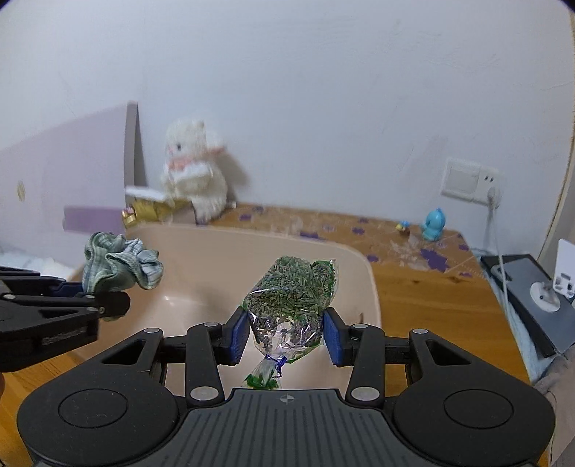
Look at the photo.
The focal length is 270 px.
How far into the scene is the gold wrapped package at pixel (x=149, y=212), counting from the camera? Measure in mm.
510 millimeters

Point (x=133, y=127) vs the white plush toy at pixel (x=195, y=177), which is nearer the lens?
The white plush toy at pixel (x=195, y=177)

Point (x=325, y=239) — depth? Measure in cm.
53.9 centimeters

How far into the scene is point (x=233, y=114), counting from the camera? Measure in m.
0.587 meters

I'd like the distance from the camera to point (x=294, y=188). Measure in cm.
64.7 centimeters

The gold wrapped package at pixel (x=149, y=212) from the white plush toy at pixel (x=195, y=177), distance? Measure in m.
0.119 meters

